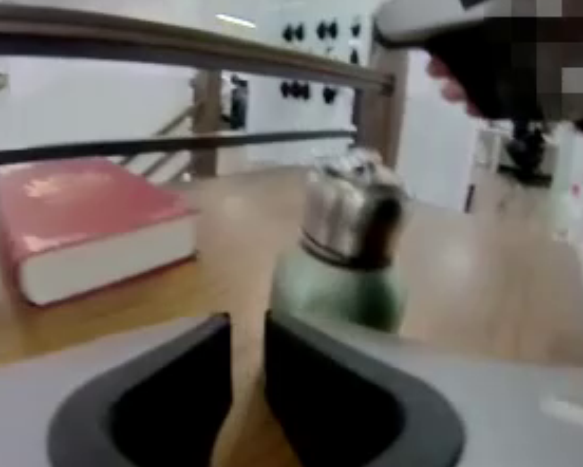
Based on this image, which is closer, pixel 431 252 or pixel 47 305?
pixel 47 305

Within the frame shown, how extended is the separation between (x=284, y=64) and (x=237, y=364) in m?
0.721

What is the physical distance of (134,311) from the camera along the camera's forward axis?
9.21 inches

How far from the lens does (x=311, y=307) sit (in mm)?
152

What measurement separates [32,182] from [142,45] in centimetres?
31.5

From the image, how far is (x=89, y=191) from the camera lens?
0.309m

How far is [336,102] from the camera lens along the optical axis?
3.504 metres

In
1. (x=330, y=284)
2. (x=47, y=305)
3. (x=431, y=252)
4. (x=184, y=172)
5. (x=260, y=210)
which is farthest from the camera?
(x=184, y=172)

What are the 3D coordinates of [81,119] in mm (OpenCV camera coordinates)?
(-1323, -682, 1624)

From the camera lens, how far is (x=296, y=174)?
716 mm

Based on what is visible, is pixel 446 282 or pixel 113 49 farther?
pixel 113 49

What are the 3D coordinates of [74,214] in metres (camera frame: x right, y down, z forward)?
(-0.200, -0.010, 0.254)

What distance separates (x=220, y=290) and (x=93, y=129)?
1.988 meters

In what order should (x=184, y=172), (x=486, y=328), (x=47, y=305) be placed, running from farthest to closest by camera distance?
(x=184, y=172), (x=486, y=328), (x=47, y=305)

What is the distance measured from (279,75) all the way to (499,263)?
651 mm

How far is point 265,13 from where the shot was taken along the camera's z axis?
3.507 m

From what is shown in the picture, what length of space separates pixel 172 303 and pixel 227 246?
11.8 centimetres

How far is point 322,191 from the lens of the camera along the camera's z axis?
0.144 m

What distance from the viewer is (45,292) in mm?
203

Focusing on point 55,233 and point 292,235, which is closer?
point 55,233

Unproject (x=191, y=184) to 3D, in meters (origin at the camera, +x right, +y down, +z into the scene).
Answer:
(-0.182, -0.085, 0.551)

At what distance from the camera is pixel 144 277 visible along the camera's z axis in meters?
0.276

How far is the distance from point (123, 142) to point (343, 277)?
1.772 ft
